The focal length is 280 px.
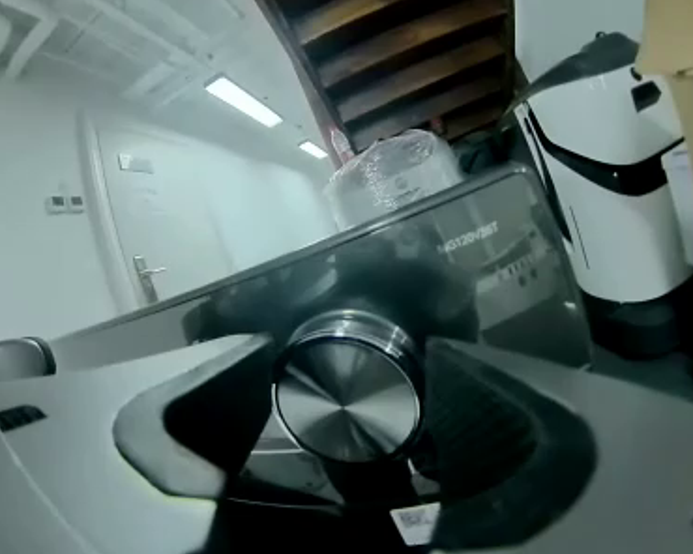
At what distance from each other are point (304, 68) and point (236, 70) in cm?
134.1

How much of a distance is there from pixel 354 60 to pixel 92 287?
1.811 m

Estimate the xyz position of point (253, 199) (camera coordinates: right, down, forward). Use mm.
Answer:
(-1024, -822, 2920)

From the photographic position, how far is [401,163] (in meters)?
0.901

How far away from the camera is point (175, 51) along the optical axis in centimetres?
121.3

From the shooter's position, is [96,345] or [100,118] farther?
[100,118]

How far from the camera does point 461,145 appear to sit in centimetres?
152.4

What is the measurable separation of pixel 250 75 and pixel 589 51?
2574 millimetres

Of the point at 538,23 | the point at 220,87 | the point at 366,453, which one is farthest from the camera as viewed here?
the point at 220,87

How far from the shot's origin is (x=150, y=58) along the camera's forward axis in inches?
49.47

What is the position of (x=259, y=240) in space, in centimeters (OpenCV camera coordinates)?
(-89.0, -35.1, 280.7)

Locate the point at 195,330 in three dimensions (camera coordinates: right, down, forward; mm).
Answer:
(-79, 31, 143)

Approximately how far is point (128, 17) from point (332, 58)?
114.1 centimetres

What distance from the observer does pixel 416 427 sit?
0.334ft

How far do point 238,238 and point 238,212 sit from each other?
0.303 meters

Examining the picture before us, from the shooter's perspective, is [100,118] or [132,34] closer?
[132,34]

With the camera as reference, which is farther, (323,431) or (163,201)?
(163,201)

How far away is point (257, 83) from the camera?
7.350 feet

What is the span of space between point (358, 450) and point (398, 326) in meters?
0.051

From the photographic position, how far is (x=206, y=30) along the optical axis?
1230 mm

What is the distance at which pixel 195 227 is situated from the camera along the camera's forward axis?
2000 mm

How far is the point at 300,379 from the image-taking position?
105 mm

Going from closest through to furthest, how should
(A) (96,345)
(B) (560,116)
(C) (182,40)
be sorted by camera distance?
(A) (96,345) → (B) (560,116) → (C) (182,40)
